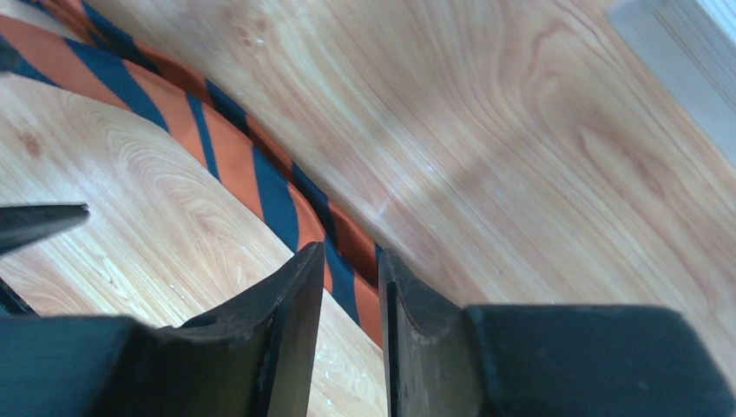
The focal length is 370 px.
Input: Does the spot at pixel column 373, row 111 appear deeper in the image than the spot at pixel column 204, row 183?
(A) No (B) Yes
Output: (A)
Input: What's the distance to the spot at pixel column 269, row 70 from the camera position?
(A) 28.3 centimeters (B) 18.7 centimeters
Output: (B)
Input: Estimate the distance from the camera to the spot at pixel column 227, row 31.
(A) 18.6 centimeters (B) 30.6 centimeters (C) 11.3 centimeters (D) 6.9 centimeters
Output: (A)
Input: Estimate the camera's range to the spot at pixel column 303, row 158.
(A) 43.1 centimeters (B) 19.7 centimeters (C) 94.3 centimeters (D) 206.3 centimeters
Output: (B)
